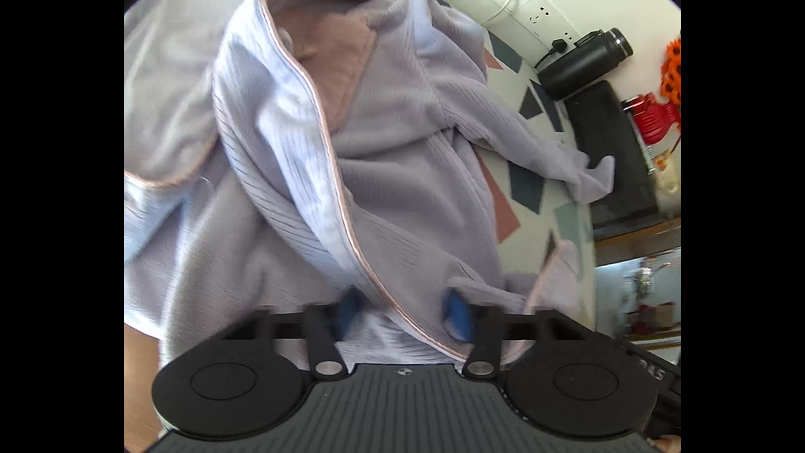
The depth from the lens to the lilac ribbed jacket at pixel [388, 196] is 0.19 meters.
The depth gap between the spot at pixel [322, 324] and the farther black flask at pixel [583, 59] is 0.27 meters.
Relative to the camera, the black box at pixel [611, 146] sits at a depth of 0.41 meters.
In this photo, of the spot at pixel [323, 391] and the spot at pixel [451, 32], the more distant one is the spot at pixel [451, 32].
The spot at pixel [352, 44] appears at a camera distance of 0.18 meters.
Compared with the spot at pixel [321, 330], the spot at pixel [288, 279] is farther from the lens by 0.06 meters.
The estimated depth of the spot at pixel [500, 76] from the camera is 0.35 meters.
